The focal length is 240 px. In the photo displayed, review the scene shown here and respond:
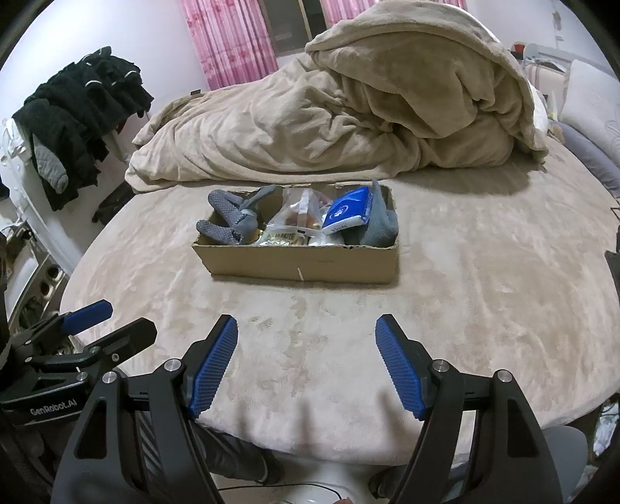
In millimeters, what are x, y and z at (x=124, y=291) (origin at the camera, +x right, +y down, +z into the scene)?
(-345, 70, 351)

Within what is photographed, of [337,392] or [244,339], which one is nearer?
[337,392]

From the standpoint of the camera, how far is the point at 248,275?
1.024 ft

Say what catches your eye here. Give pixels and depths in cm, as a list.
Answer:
- grey knitted dotted glove [232, 216]: 32.4 cm
- shallow brown cardboard box [296, 257]: 26.3 cm
- beige plush bed cover [464, 295]: 23.4 cm
- heaped beige blanket [348, 112]: 41.2 cm
- folded grey cloth [381, 223]: 23.6 cm

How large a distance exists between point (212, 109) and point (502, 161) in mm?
816

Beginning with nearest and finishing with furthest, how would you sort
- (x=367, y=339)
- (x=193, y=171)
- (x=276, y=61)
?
(x=367, y=339)
(x=193, y=171)
(x=276, y=61)

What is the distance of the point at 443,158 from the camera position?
39.9cm

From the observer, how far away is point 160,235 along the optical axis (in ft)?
1.487

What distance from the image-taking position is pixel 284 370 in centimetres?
23.0

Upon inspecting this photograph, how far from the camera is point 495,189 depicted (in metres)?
0.354

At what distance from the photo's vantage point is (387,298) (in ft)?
0.851

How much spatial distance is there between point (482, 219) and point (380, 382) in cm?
30.0

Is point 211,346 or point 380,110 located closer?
point 211,346

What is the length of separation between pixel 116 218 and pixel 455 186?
954mm

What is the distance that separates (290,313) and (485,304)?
0.234 m

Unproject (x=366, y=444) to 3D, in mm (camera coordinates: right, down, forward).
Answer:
(57, 180, 168)

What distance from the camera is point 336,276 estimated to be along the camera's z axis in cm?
27.9

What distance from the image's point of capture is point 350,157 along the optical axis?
1.395 ft
